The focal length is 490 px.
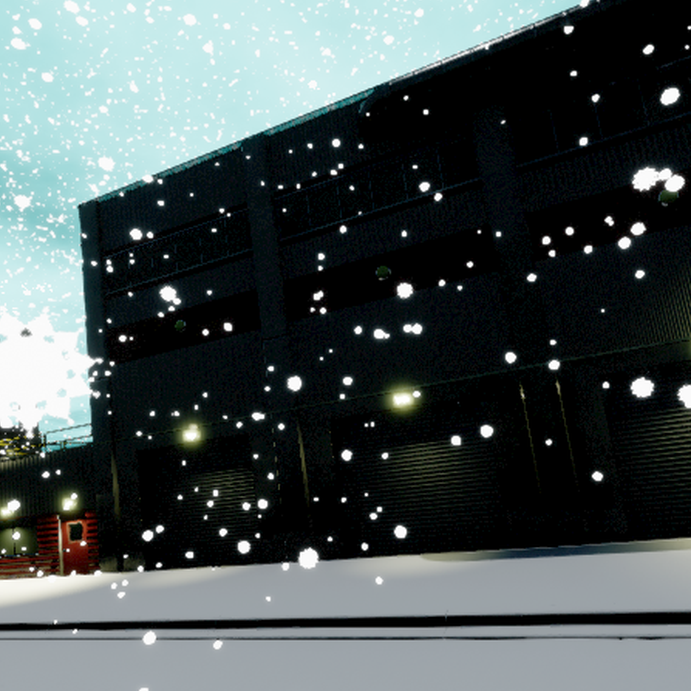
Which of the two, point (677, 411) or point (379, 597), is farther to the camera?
point (677, 411)

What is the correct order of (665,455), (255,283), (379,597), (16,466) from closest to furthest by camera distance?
(379,597) < (665,455) < (255,283) < (16,466)

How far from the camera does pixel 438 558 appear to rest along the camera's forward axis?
43.1ft

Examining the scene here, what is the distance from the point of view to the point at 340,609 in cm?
971

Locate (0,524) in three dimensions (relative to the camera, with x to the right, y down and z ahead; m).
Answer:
(-14.81, 7.74, 20.78)

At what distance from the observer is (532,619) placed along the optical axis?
8.04 meters

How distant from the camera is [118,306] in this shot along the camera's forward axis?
20.1m

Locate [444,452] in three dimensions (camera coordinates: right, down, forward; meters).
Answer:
(3.00, 3.28, 14.77)

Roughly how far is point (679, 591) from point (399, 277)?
1081cm

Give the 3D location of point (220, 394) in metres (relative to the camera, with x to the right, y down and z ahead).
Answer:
(-4.48, 1.82, 17.64)

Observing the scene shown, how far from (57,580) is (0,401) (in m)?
21.8

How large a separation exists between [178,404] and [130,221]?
7.88m

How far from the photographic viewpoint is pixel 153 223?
20.1 m

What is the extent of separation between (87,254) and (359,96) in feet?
41.0

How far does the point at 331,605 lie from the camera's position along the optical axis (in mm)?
10112

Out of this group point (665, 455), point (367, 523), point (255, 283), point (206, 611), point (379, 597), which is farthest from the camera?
point (255, 283)

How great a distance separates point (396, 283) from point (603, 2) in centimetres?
894

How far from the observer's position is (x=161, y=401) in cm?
1855

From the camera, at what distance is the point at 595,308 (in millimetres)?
13647

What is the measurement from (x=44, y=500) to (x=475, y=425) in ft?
57.6

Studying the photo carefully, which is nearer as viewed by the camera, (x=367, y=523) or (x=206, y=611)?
(x=206, y=611)

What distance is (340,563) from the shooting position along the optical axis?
14229 millimetres
